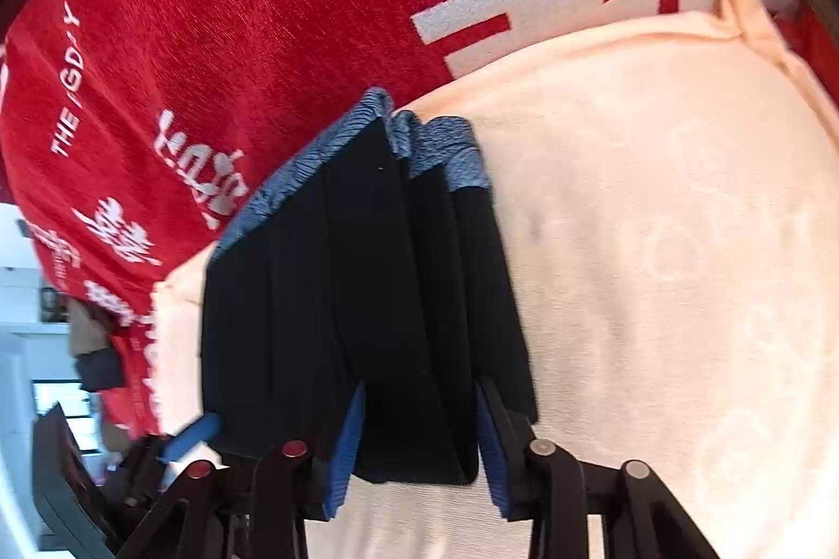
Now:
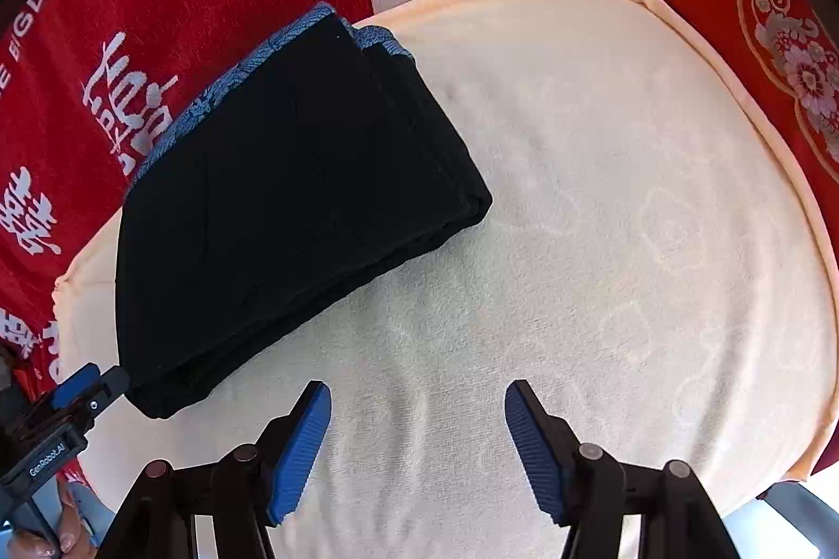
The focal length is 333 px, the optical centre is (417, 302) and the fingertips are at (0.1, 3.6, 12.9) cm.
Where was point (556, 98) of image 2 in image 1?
[665, 257]
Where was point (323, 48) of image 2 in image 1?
[366, 170]
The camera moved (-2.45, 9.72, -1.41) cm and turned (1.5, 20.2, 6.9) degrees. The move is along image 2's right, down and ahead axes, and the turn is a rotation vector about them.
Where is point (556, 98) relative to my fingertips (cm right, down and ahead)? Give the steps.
Match in image 1: (665, 257)
Lens distortion: too large to triangulate
Depth by eye ≈ 16.2 cm
Right of the camera ≈ 8.5 cm
Down from the camera ≈ -12.4 cm
Offset = (right, down, depth) − fingertips = (8.5, -12.4, 16.2) − (0.1, 3.6, 12.9) = (8.4, -16.0, 3.3) cm
Is that point where the fingertips would close? no
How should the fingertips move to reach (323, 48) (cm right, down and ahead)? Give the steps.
Match in image 1: (366, 170)
Lens distortion: too large to triangulate
Depth by eye ≈ 14.5 cm
Right of the camera ≈ -5.4 cm
Down from the camera ≈ -14.7 cm
Offset = (right, down, depth) − fingertips = (-5.4, -14.7, 14.5) − (0.1, 3.6, 12.9) = (-5.5, -18.3, 1.6) cm
Is that point where the fingertips would close? no
